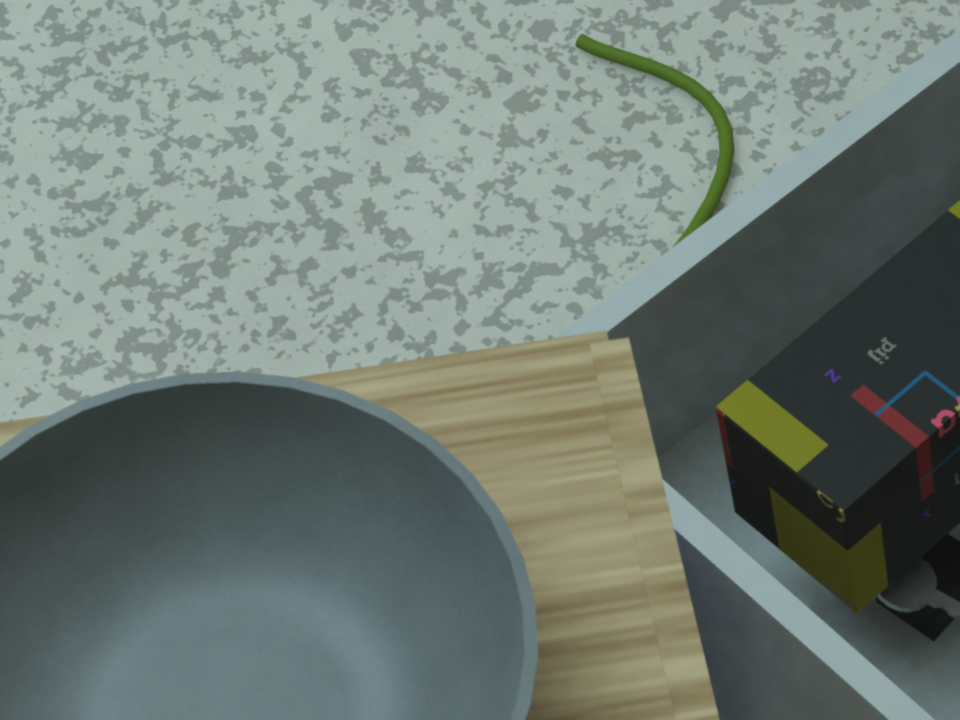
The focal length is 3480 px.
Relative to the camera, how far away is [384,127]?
4.994 feet

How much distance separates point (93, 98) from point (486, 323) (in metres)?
0.214

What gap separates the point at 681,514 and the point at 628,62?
0.330 meters

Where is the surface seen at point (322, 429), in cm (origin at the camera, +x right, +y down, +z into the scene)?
(-3.7, 1.6, 81.5)

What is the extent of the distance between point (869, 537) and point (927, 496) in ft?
0.100

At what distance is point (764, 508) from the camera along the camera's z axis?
1313 millimetres

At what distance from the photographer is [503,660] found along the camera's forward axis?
0.780 metres

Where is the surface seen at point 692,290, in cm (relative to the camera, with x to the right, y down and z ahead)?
(8.2, -2.7, 133.9)

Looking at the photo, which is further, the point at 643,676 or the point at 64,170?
the point at 64,170

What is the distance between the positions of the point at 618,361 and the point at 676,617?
7.5 cm

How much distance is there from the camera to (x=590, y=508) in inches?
32.92

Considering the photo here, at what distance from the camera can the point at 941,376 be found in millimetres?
1278

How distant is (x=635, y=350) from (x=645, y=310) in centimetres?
2.2

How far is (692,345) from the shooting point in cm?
137.1

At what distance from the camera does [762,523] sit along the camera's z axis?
4.350 feet

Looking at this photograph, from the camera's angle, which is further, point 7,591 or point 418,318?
point 418,318

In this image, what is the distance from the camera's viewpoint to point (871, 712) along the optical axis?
121.9cm

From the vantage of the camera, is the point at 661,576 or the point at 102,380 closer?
the point at 661,576

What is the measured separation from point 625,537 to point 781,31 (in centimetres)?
74.8

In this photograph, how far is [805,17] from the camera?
61.12 inches

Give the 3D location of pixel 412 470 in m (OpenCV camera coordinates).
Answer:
(-0.016, 0.026, 0.807)
